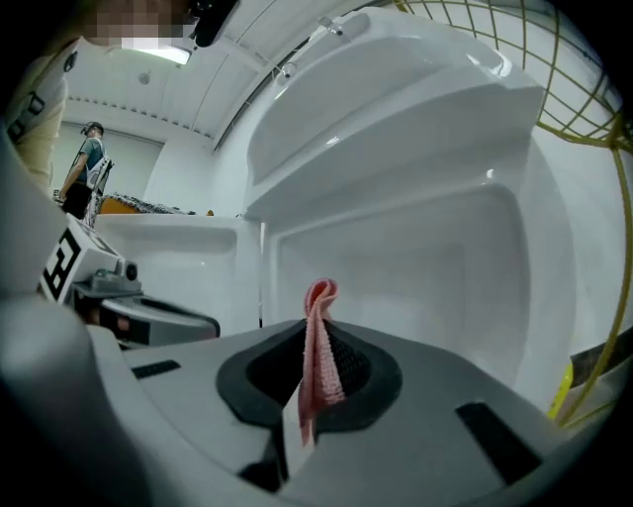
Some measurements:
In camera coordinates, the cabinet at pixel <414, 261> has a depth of 0.211 m.
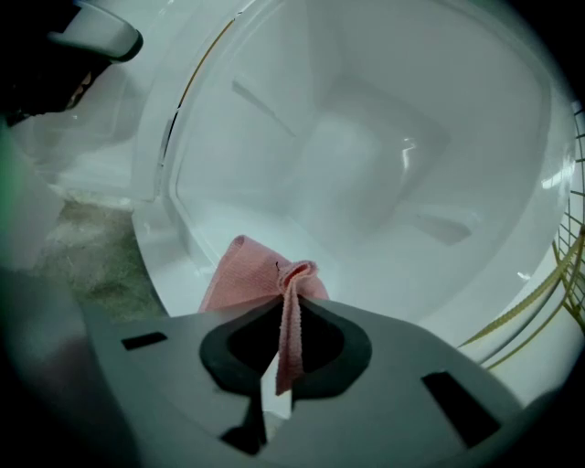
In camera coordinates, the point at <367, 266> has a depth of 0.183 m.
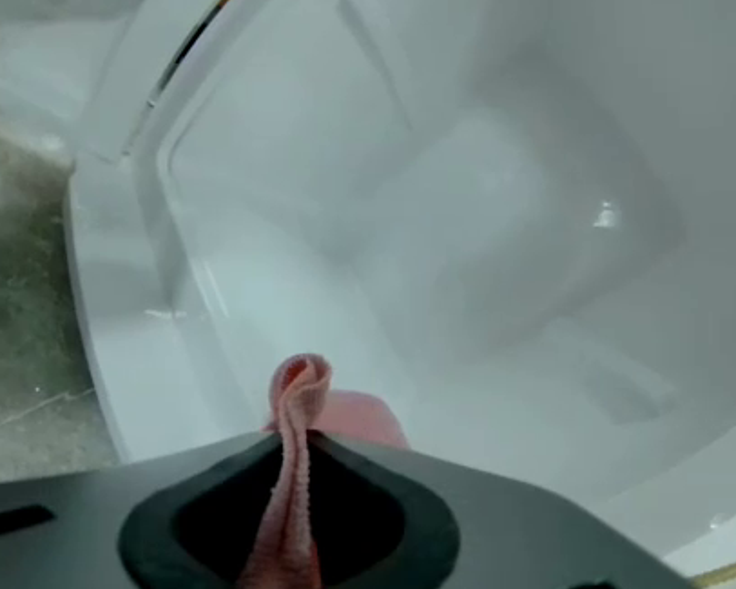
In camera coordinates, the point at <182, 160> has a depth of 0.135 m.
